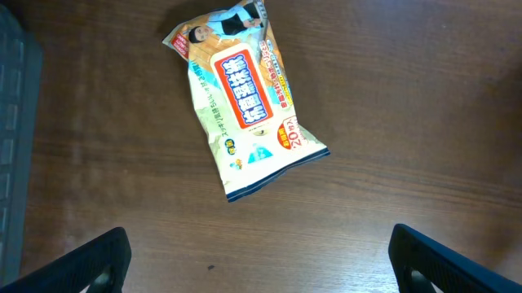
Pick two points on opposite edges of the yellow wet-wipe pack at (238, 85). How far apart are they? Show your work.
True size: about 20.4 cm
Opposite edges: (207, 14), (278, 176)
Apparent size = sqrt((278 - 207)^2 + (176 - 14)^2) = 177 px
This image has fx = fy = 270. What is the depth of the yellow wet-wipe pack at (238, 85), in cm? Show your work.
Depth = focal length * true size / apparent size = 270 * 20.4 / 177 = 31.1 cm
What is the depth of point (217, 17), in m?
0.291
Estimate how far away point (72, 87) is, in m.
0.327
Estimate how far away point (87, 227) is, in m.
0.327
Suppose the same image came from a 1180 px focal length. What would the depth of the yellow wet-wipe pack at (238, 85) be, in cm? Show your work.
Depth = focal length * true size / apparent size = 1180 * 20.4 / 177 = 136.0 cm
